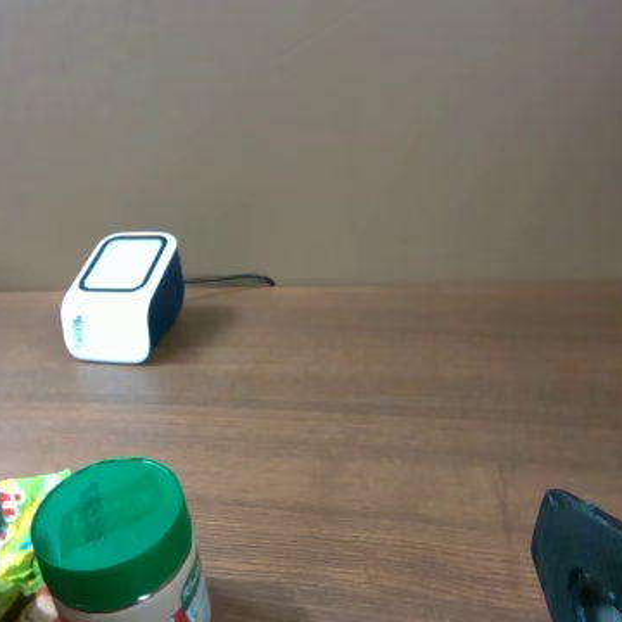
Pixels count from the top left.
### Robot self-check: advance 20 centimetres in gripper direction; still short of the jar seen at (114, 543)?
No

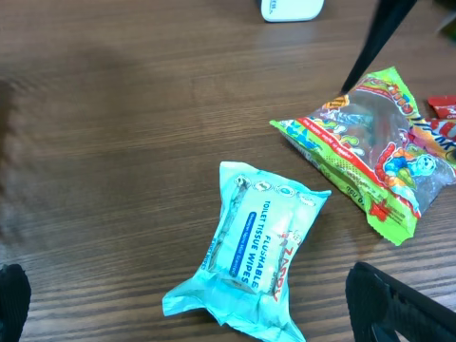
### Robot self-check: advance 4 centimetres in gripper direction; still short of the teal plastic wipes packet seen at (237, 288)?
Yes

